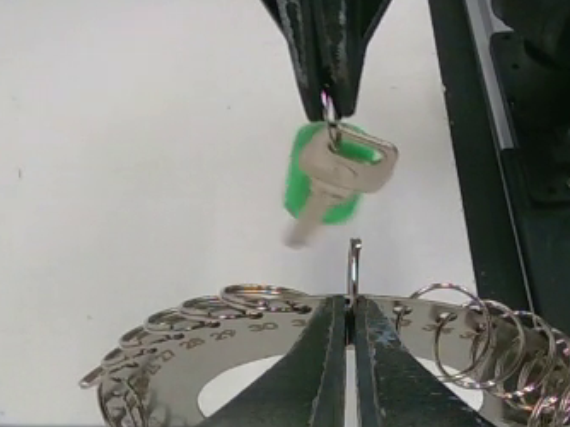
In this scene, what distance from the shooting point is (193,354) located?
177 mm

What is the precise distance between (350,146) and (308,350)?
74 mm

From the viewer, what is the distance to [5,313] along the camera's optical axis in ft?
1.547

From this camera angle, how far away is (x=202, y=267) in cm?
47.6

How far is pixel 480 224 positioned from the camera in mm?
478

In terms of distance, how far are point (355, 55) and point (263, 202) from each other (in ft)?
1.140

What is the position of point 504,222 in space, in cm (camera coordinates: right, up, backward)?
(16.1, -0.7, -47.8)

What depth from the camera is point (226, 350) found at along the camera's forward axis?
17.2cm

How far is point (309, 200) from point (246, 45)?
0.475m

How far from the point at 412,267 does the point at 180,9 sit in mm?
378

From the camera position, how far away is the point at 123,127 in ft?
1.896

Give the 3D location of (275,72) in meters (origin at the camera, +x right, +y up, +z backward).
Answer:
(-0.007, 0.124, -0.601)

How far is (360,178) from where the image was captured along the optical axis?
17.5 cm

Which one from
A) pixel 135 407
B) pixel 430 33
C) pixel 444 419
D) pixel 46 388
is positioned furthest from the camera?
pixel 430 33

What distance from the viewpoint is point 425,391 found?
0.295 feet

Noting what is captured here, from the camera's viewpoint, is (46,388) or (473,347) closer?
(473,347)

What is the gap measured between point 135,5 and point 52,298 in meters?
0.342

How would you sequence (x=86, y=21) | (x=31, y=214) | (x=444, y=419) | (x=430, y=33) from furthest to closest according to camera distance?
(x=86, y=21) → (x=430, y=33) → (x=31, y=214) → (x=444, y=419)

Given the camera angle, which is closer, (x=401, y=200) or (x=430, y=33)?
(x=401, y=200)

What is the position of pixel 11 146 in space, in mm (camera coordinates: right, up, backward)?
(-225, 55, -580)

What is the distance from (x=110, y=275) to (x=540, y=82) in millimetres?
341

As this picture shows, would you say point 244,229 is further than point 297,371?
Yes

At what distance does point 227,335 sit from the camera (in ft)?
0.543
